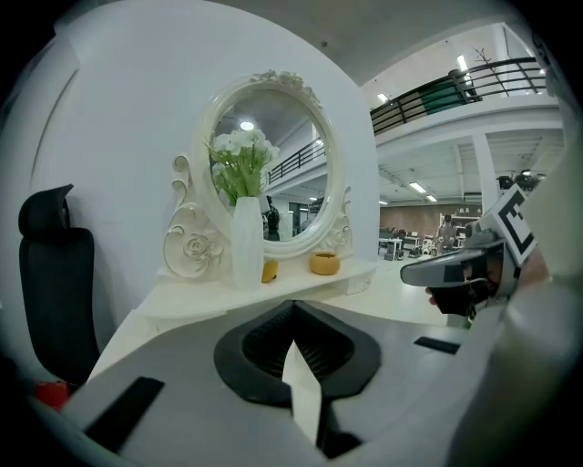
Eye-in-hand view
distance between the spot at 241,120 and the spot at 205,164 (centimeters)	21.6
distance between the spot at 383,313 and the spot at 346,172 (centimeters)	54.5
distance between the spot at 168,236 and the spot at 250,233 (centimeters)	20.9
